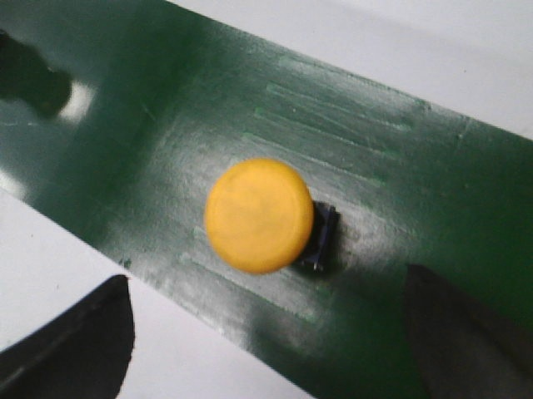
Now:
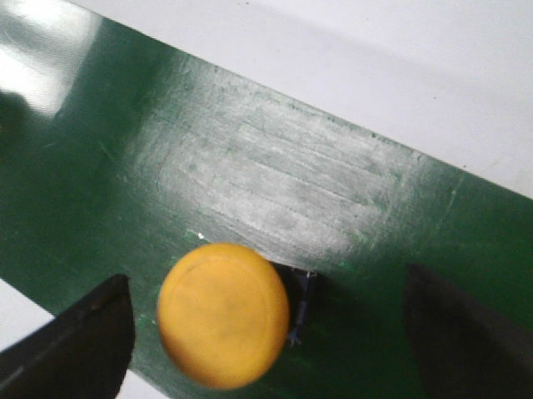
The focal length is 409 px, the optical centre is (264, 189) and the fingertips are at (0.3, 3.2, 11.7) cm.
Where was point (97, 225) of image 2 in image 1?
[141, 176]
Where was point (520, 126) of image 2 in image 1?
out of view
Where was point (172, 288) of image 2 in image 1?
[218, 194]
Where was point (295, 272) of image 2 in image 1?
[318, 204]
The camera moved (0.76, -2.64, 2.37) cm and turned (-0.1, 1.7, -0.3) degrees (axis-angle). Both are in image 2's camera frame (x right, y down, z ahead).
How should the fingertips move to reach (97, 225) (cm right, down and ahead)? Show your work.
In image 1: (141, 176)
Lens distortion: small
Without the rotation = (141, 176) rotated by (0.1, -1.7, 0.3) degrees = (128, 174)
Parallax in y = 174 - 225 = -51 px
Pixels from centre = 174 - 189 = -15 px
Depth = (focal length * move down - pixels from centre * move ahead) / parallax = (409 * (-2.64) - (-15) * 2.37) / (-51) = (-1079.76 - (-35.55)) / (-51) = -1044.21 / (-51) = 20.5 cm
Right of the camera = (x - centre x) * depth / focal length = (97 - 264) * 20.5 / 409 = -8.4 cm
Down from the camera = (y - centre y) * depth / focal length = (225 - 189) * 20.5 / 409 = 1.8 cm
Offset = (right, down, depth) - fingertips = (-8.4, 1.8, 20.5) - (0.3, 3.2, 11.7) = (-8.7, -1.4, 8.8) cm
Between the fingers? no
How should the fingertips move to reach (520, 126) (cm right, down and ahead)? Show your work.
In image 1: out of view, so can't triangulate
Estimated depth: about 24.3 cm
Right of the camera = (x - centre x) * depth / focal length = (520 - 264) * 24.3 / 409 = 15.2 cm
Down from the camera = (y - centre y) * depth / focal length = (126 - 189) * 24.3 / 409 = -3.7 cm
Offset = (right, down, depth) - fingertips = (15.2, -3.7, 24.3) - (0.3, 3.2, 11.7) = (14.9, -6.9, 12.6) cm
Between the fingers? no
